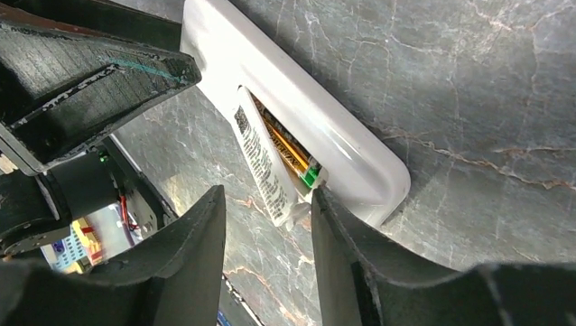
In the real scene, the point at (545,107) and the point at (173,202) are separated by 30.4 centimeters, point to point.
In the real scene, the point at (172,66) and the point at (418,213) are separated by 11.9 centimeters, point to point.
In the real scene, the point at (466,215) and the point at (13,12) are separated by 18.3 centimeters, point to point.
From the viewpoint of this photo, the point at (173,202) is 35.0 centimeters away.
